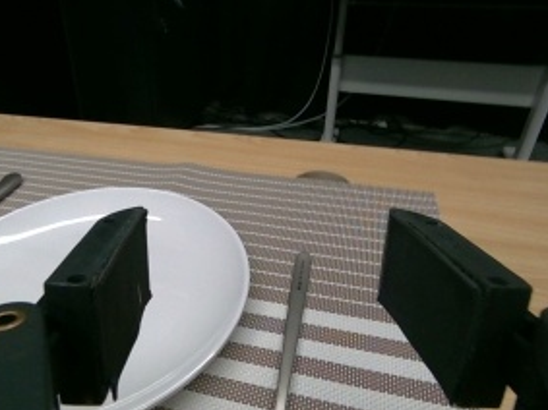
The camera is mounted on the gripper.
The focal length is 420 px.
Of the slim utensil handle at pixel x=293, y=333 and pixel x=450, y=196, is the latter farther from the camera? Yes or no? Yes
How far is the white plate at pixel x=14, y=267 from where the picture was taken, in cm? About 26.2 cm
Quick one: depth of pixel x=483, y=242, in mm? About 310 mm
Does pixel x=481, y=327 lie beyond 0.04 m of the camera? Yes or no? Yes
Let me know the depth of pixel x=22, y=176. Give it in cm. About 36.5 cm
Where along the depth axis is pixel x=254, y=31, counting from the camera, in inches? About 73.9 in
